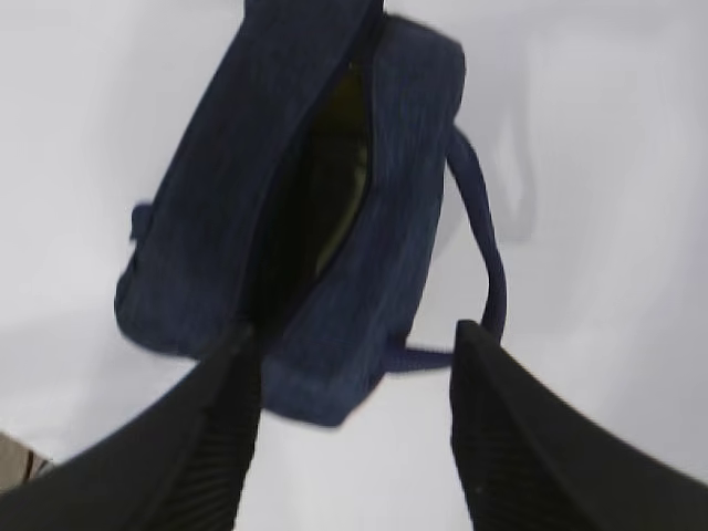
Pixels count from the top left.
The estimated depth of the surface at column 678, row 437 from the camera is 395 millimeters.
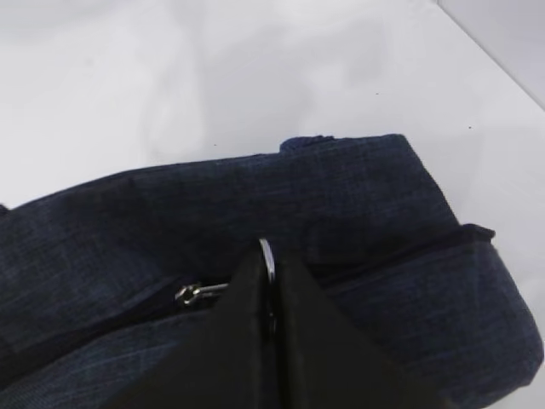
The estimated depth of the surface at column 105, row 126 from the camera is 387 millimeters.
